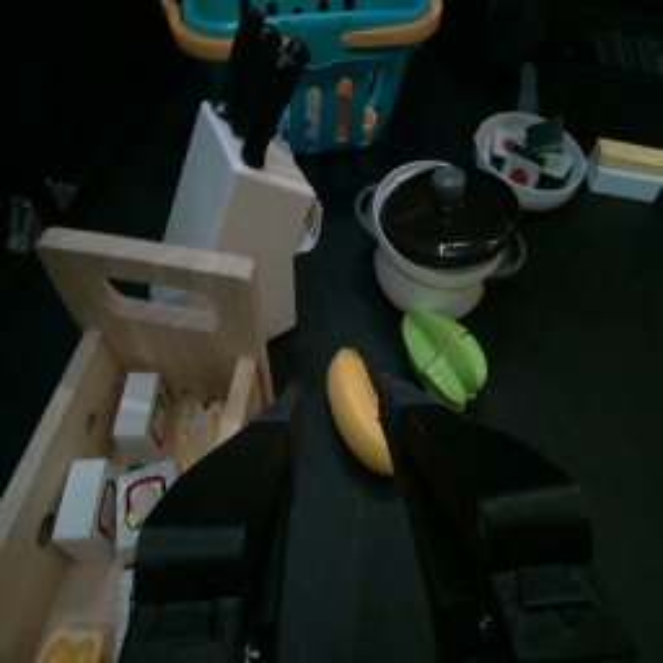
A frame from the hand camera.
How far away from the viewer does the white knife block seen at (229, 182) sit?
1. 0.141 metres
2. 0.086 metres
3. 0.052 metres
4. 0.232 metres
4.
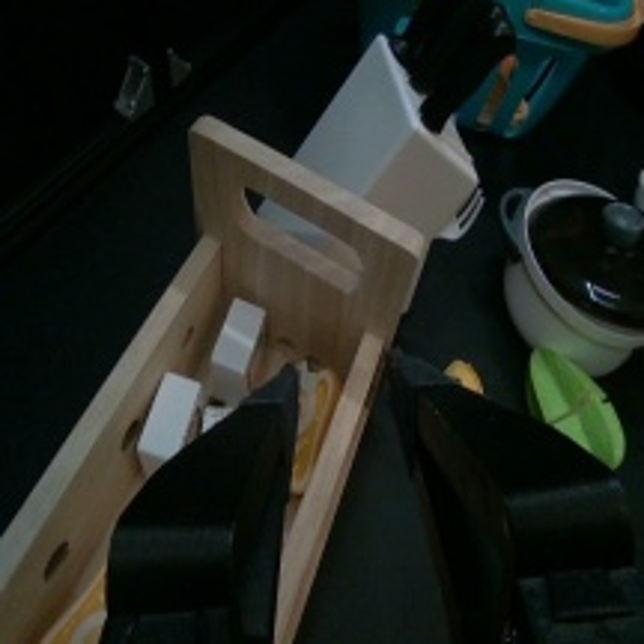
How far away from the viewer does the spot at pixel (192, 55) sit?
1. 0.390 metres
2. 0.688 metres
1.
